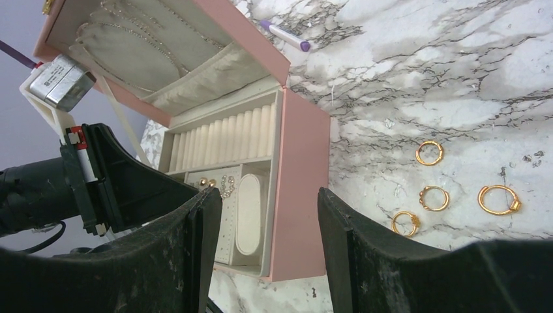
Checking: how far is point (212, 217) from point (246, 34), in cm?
16.6 centimeters.
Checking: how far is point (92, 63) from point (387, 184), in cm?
35.1 centimeters.
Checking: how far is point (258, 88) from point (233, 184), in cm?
10.1 centimeters.
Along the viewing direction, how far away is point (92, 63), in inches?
12.9 inches.
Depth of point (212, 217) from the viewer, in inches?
5.0 inches.
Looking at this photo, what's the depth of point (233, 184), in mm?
289 millimeters.
